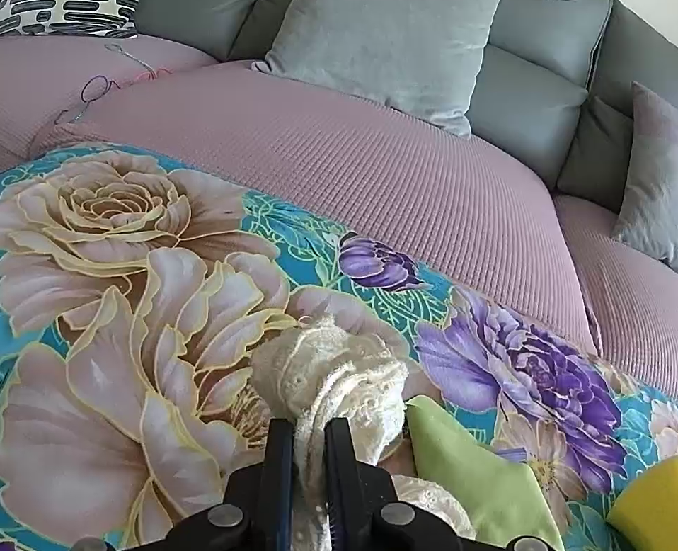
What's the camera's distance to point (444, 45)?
70.2 centimeters

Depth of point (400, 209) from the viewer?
45.0 centimeters

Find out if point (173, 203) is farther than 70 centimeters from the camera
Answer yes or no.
no

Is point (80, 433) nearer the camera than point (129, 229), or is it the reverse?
point (80, 433)

